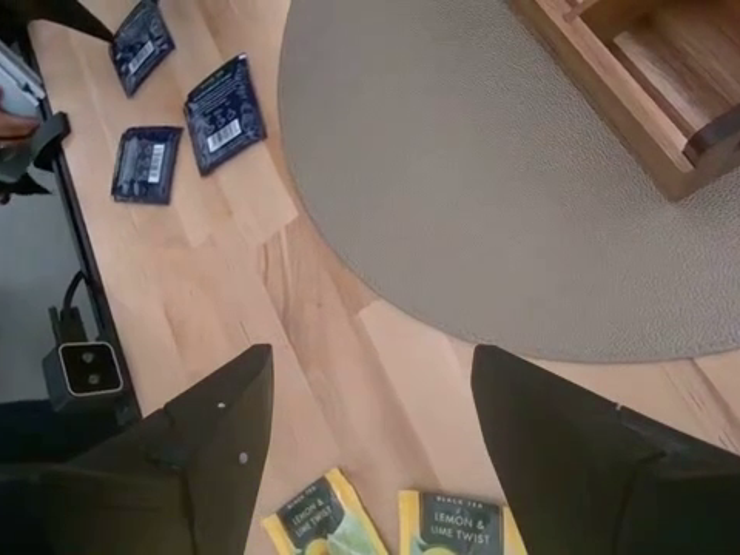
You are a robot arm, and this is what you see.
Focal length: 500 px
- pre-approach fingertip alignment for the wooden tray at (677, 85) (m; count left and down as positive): [-0.145, -0.060]
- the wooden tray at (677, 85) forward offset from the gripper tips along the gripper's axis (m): 0.144
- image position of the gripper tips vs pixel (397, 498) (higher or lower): higher
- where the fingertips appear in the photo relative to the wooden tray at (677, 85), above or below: below
